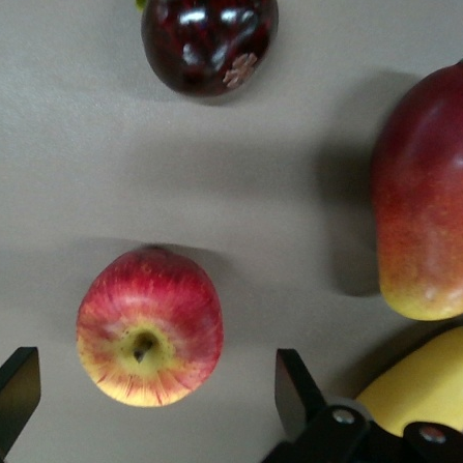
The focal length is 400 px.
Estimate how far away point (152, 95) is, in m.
0.218
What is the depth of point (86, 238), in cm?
23.5
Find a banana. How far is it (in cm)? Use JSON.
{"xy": [454, 379], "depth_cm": 20.7}
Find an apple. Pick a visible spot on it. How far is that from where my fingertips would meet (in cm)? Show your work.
Where the fingertips would meet: at (157, 370), depth ≈ 16.4 cm
Apple: at (150, 320), depth ≈ 17.6 cm
Ahead = object depth - fingertip depth = 17.6 - 16.4 = 1.2 cm
Right of the fingertips ≈ -0.4 cm
Down from the fingertips ≈ -1.8 cm
Distance = sqrt(ahead^2 + right^2 + down^2) = sqrt(1.2^2 + (-0.4)^2 + (-1.8)^2) = 2.2 cm
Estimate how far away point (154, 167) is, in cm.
22.6
